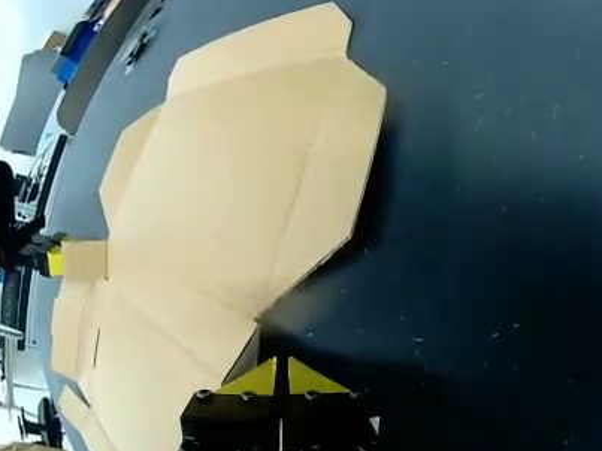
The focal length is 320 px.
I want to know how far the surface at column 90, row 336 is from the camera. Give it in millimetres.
Measured from the camera, the surface at column 90, row 336 is 250mm away.

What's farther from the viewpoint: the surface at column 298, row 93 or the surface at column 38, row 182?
Between the surface at column 298, row 93 and the surface at column 38, row 182, the object deeper in the scene is the surface at column 38, row 182.

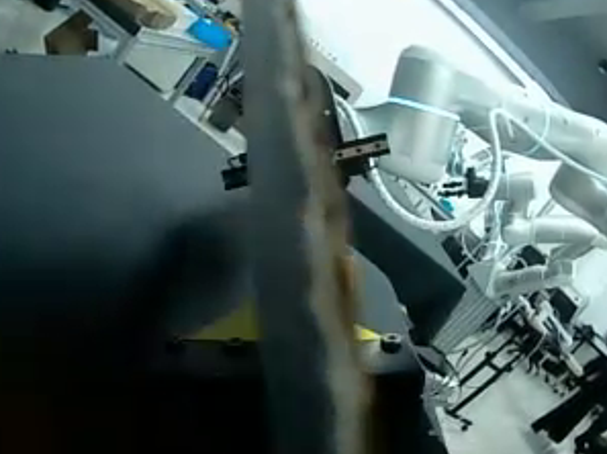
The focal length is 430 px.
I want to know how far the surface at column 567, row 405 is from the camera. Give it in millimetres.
Measured from the camera, the surface at column 567, row 405 is 2658mm away.

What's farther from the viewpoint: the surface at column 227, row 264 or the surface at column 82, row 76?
Between the surface at column 227, row 264 and the surface at column 82, row 76, the object deeper in the scene is the surface at column 82, row 76.

